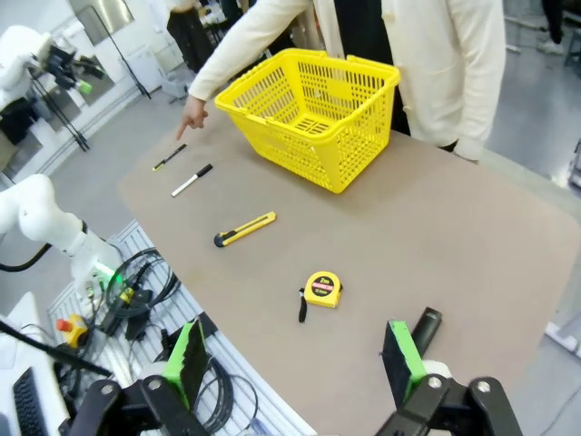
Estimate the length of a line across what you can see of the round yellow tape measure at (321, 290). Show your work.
Actual size ≈ 7.4 cm
Endpoints: (301, 300), (340, 283)
Apparent size = √((340 - 301)² + (300 - 283)²) = 43 px
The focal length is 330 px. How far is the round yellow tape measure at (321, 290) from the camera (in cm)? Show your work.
Depth = focal length · actual size / apparent size = 330 · 7.4 / 43 = 56.8 cm
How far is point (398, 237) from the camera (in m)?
0.582
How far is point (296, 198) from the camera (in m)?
0.715
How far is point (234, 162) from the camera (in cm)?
85.6
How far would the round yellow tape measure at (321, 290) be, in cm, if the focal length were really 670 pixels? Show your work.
Depth = focal length · actual size / apparent size = 670 · 7.4 / 43 = 115.3 cm
